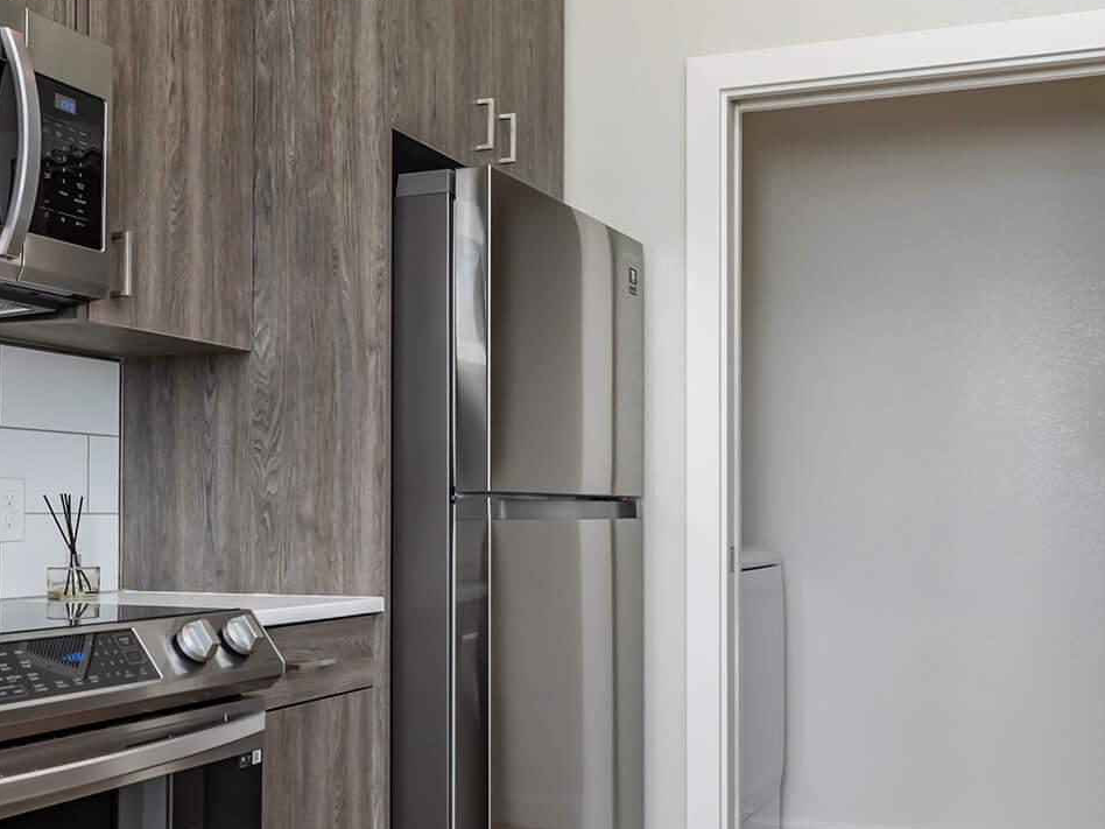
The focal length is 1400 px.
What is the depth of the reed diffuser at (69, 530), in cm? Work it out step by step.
Edges: (68, 492), (74, 601)
Actual span ≈ 19.6 cm
Span in the image = √((74 − 68)² + (601 − 492)²) = 109 px
Distance = focal length × actual span ÷ span in the image = 1400 × 19.6 ÷ 109 = 251.7 cm
